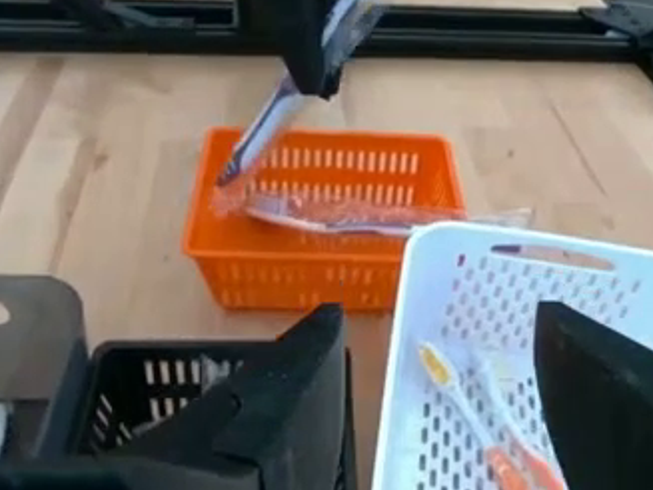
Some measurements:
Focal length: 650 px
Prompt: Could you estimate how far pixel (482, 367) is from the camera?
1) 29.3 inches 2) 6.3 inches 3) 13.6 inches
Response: 3) 13.6 inches

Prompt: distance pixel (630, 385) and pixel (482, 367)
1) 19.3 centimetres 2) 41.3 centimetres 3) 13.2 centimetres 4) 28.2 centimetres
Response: 4) 28.2 centimetres

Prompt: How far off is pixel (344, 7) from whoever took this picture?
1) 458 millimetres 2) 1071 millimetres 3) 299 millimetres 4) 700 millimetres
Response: 3) 299 millimetres

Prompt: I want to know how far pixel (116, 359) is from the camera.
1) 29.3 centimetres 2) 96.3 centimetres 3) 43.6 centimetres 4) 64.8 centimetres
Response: 1) 29.3 centimetres

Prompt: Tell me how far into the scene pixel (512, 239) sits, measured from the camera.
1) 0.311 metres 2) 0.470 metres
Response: 1) 0.311 metres

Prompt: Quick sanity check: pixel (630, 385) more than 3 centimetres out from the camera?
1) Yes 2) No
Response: 1) Yes

